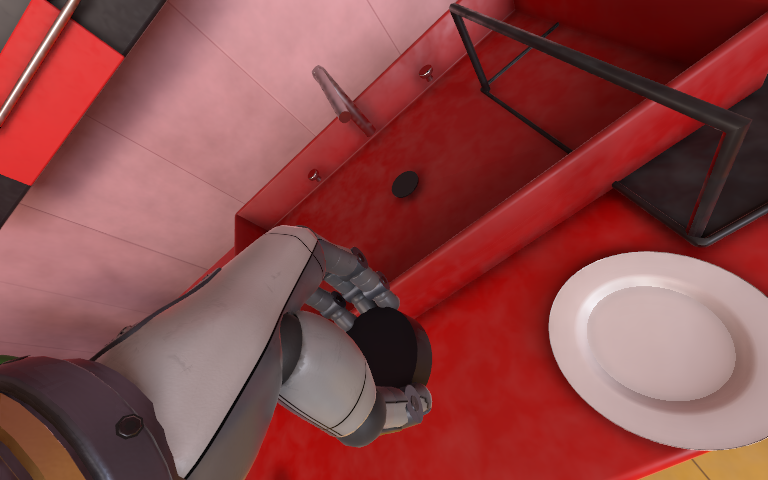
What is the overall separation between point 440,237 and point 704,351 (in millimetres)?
377

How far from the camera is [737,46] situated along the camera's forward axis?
0.336 m

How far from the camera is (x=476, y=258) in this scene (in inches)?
18.79

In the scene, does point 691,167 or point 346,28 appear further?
point 346,28

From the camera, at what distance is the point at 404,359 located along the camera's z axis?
171 mm

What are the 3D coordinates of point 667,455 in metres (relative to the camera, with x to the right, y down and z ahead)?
(0.304, 0.231, 0.323)

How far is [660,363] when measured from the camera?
352mm

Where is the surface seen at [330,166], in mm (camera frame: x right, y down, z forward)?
(-158, -217, 891)

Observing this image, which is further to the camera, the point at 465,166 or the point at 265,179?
the point at 265,179

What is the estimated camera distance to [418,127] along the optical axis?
771mm

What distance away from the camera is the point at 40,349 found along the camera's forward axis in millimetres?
1745

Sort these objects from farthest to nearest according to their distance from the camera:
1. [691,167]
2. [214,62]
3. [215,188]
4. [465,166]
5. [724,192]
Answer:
[215,188] → [214,62] → [465,166] → [691,167] → [724,192]

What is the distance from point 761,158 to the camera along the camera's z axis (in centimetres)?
37.1

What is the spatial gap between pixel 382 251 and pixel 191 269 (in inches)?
58.71

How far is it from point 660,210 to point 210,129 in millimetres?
1404

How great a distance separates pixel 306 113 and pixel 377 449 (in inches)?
48.57

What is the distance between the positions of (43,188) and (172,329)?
67.02 inches

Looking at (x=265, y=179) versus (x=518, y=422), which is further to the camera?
(x=265, y=179)

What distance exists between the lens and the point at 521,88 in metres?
0.632

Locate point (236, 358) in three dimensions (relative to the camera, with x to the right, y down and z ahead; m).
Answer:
(-0.035, 0.028, 0.072)

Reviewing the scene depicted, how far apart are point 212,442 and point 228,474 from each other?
0.036ft

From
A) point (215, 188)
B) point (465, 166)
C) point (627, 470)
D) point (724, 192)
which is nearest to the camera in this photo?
point (627, 470)

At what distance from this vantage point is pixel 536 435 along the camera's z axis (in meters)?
0.392
